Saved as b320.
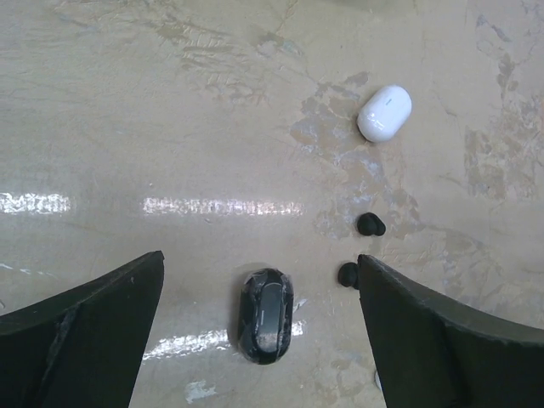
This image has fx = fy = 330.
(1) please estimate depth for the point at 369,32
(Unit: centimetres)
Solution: 34.1 centimetres
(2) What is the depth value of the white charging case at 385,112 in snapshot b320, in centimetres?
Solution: 30.3 centimetres
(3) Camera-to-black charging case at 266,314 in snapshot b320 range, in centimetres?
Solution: 23.0 centimetres
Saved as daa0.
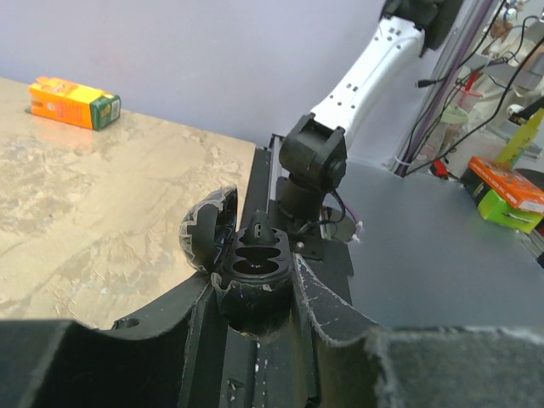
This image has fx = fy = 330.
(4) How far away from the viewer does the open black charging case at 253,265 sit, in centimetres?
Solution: 11.7 centimetres
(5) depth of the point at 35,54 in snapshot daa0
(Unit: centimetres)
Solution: 67.1 centimetres
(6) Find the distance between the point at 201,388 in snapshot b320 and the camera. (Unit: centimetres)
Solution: 22.8 centimetres
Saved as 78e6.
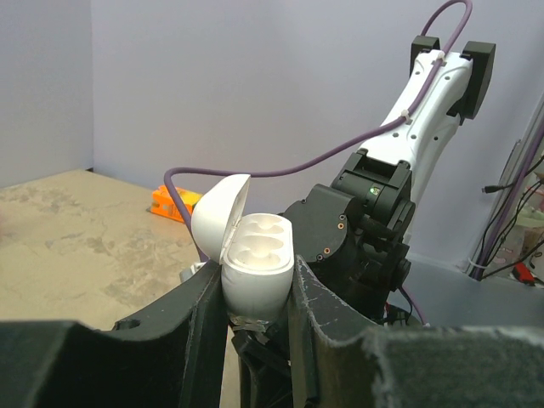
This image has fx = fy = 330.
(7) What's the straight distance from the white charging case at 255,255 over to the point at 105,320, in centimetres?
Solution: 40.7 centimetres
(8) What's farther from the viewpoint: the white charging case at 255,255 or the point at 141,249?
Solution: The point at 141,249
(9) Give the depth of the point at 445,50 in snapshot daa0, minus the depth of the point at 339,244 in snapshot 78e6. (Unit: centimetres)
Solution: 40.0 centimetres
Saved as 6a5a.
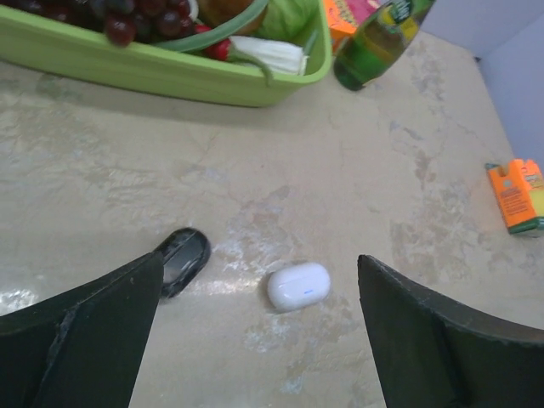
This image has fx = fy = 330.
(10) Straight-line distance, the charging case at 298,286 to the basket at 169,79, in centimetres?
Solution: 22.5 centimetres
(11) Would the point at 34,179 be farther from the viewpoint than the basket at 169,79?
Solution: Nope
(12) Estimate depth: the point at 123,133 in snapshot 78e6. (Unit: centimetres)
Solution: 89.2 centimetres
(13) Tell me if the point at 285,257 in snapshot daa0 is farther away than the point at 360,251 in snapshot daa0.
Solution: Nope
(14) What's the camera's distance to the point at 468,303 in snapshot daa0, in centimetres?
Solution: 46.2 centimetres
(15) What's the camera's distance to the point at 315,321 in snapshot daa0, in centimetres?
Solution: 7.4 centimetres
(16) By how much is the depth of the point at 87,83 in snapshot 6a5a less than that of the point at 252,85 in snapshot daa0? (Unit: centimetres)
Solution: 38.6 centimetres
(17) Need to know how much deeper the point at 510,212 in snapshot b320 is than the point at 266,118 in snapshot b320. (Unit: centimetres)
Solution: 12.5 centimetres
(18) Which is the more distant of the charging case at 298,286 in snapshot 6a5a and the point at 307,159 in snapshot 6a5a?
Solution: The point at 307,159 in snapshot 6a5a
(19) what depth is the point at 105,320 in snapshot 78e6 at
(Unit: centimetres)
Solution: 43.2 centimetres
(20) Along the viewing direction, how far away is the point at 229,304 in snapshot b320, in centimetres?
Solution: 24.4 centimetres
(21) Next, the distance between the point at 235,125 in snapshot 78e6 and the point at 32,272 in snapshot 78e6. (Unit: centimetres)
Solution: 50.4 centimetres
